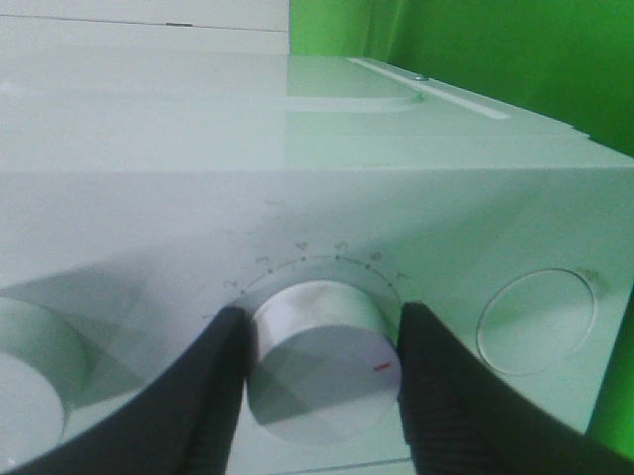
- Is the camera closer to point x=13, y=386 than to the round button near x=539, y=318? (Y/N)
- Y
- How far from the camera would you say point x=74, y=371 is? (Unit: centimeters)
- 10.9 cm
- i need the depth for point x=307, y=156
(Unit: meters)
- 0.115 m
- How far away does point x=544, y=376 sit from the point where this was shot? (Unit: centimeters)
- 13.9 cm
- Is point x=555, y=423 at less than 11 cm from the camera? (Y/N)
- Y
